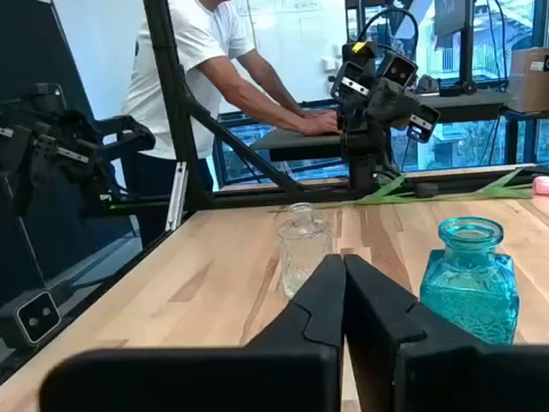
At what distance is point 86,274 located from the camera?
2.733m

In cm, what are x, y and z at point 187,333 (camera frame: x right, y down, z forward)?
(-9.3, 13.7, 40.9)

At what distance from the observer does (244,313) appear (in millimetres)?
430

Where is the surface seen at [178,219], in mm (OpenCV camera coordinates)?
(-184, 26, 748)

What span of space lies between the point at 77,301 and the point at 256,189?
43.7 cm

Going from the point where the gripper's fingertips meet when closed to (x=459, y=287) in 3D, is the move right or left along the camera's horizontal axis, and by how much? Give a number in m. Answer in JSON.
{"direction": "right", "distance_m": 0.109}

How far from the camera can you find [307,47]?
3058mm

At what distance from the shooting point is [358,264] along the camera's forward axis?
0.094 meters

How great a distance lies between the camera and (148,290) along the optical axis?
51.5 centimetres

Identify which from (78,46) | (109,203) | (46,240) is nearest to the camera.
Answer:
(109,203)

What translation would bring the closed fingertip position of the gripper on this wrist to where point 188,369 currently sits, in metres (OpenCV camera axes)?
(-0.030, -0.003, -0.072)

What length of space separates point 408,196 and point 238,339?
0.481 metres

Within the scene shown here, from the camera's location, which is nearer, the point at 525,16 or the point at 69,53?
the point at 525,16

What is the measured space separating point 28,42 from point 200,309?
8.702 feet

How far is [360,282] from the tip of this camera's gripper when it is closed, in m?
0.025

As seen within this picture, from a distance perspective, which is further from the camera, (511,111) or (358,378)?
(511,111)

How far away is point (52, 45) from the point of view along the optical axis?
2590mm

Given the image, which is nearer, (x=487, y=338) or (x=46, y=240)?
(x=487, y=338)

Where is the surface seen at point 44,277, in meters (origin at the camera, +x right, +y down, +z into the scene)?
(-1.449, 0.453, 2.488)

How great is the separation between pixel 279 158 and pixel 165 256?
63.9cm

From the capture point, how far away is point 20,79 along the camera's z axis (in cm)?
230.7

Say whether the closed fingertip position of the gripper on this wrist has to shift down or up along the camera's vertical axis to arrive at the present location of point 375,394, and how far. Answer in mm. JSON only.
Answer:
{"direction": "down", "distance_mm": 18}

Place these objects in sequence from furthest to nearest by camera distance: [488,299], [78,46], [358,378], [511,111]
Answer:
[78,46]
[511,111]
[488,299]
[358,378]

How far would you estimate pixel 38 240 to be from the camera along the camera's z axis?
2472 mm

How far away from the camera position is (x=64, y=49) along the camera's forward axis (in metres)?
2.702

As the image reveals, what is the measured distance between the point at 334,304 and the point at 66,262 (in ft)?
9.894

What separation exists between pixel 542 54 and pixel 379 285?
2.620 metres
